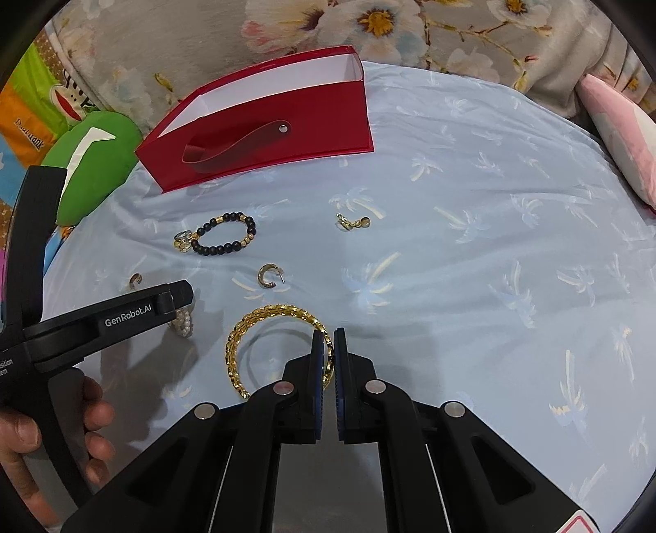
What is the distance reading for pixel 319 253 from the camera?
0.629 ft

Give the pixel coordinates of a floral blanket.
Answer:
(451, 37)

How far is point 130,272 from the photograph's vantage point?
0.23m

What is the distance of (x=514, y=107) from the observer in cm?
30.1

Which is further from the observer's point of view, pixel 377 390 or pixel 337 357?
pixel 337 357

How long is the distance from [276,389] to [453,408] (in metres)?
0.06

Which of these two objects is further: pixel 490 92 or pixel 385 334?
pixel 490 92

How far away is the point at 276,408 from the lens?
0.230ft

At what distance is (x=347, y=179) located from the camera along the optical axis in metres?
0.24

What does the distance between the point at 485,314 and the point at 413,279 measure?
55 millimetres

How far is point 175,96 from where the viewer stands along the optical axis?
403mm

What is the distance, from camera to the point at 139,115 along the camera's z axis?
0.42 meters

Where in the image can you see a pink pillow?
(618,131)

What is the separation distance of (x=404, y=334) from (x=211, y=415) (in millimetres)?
115

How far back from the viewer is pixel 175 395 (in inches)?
5.49

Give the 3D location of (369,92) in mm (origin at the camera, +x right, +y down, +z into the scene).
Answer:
(69, -318, 354)

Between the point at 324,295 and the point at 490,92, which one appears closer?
the point at 324,295

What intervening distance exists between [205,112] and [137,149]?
8.83 inches

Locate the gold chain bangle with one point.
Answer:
(245,328)

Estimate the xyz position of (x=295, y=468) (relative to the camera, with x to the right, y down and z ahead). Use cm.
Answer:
(-1.8, 10.3, 10.7)
